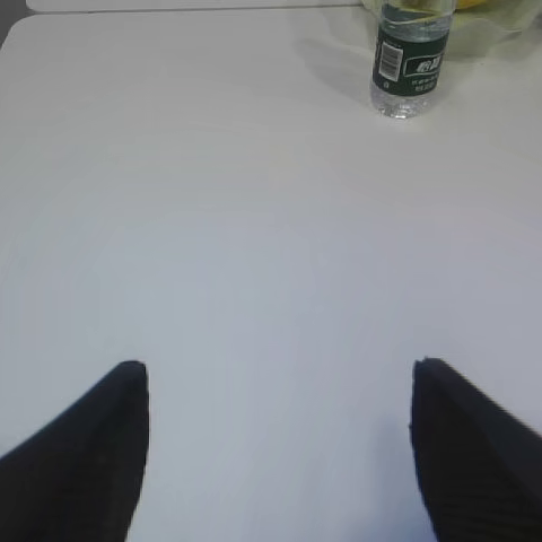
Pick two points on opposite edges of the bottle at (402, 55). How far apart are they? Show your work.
Real span ≈ 5.6 cm
Endpoints: (376, 52), (441, 61)
Apparent span = √((441 − 376)² + (61 − 52)²) = 66 px
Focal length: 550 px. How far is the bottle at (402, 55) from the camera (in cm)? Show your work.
Depth = focal length × real span ÷ apparent span = 550 × 5.6 ÷ 66 = 46.7 cm
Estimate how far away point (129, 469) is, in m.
0.11
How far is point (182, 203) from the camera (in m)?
0.46
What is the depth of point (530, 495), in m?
0.07
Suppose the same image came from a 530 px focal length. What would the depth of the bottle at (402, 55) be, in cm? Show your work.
Depth = focal length × real span ÷ apparent span = 530 × 5.6 ÷ 66 = 45.0 cm
